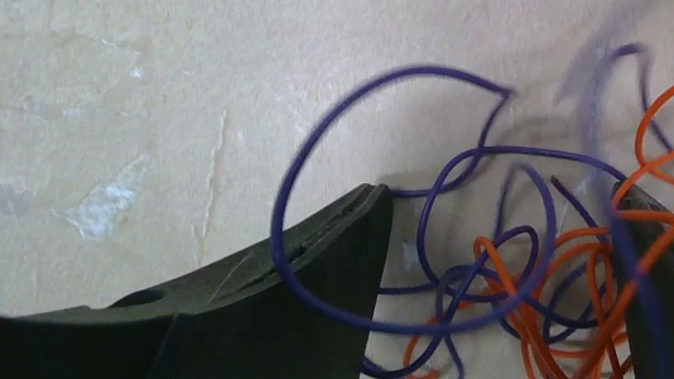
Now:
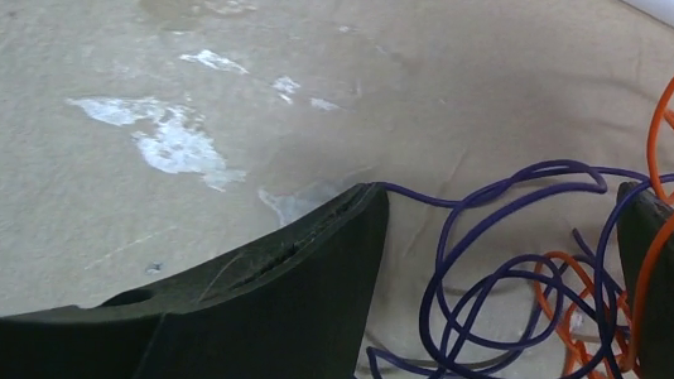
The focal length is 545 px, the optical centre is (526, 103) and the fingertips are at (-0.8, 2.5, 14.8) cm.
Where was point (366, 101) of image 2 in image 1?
[112, 96]
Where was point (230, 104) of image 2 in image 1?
out of view
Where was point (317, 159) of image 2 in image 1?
[90, 165]
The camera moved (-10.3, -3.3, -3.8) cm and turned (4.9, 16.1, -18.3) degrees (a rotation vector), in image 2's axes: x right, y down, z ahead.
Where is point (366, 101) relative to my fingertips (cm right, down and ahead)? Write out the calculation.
Match in image 1: (112, 96)
Lens distortion: small
With the camera's turn undone = (112, 96) rotated by (-4.9, -16.1, 18.3) degrees = (-170, -52)
Parallax in x = -170 − 366 = -536 px
Pixels from centre = -170 − 526 = -696 px
Depth = (focal length × move right − pixels from centre × move ahead) / parallax = (545 × (-10.3) − (-696) × (-3.8)) / (-536) = (-5613.5 − 2644.8) / (-536) = -8258.3 / (-536) = 15.4 cm
Right of the camera = (x − centre x) × depth / focal length = (366 − 526) × 15.4 / 545 = -4.5 cm
Down from the camera = (y − centre y) × depth / focal length = (101 − 103) × 15.4 / 545 = -0.1 cm
From the fingertips = (right, down, depth) − fingertips = (-4.5, -0.1, 15.4) − (-0.8, 2.5, 14.8) = (-3.7, -2.6, 0.6) cm
Between the fingers? no
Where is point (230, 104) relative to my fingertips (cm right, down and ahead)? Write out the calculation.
Match in image 1: out of view, so can't triangulate
Estimated depth ≈ 14.2 cm
Right of the camera = (x − centre x) × depth / focal length = (230 − 526) × 14.2 / 545 = -7.7 cm
Down from the camera = (y − centre y) × depth / focal length = (104 − 103) × 14.2 / 545 = 0.0 cm
From the fingertips = (right, down, depth) − fingertips = (-7.7, 0.0, 14.2) − (-0.8, 2.5, 14.8) = (-6.9, -2.5, -0.6) cm
Between the fingers? no
